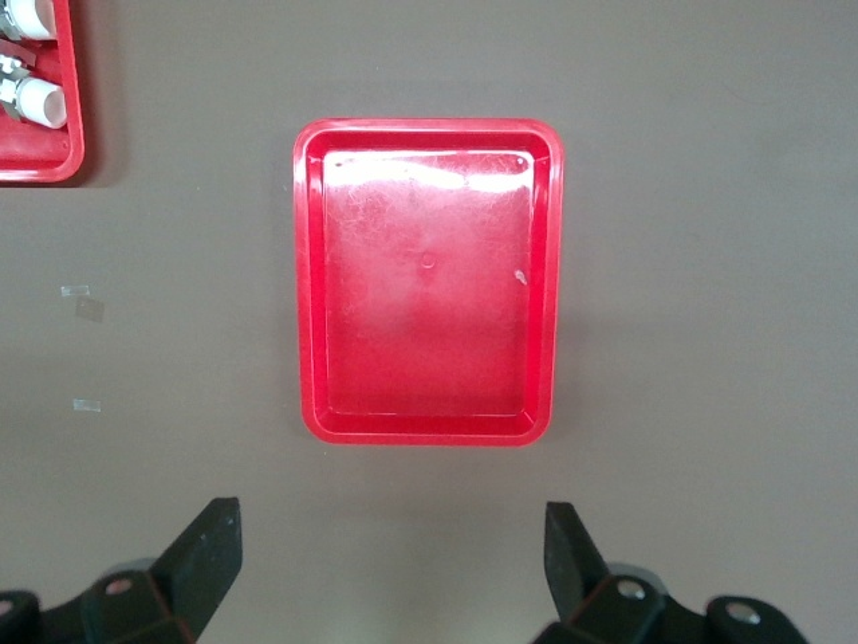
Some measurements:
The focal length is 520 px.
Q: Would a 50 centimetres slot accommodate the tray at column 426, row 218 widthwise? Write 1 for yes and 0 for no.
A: 1
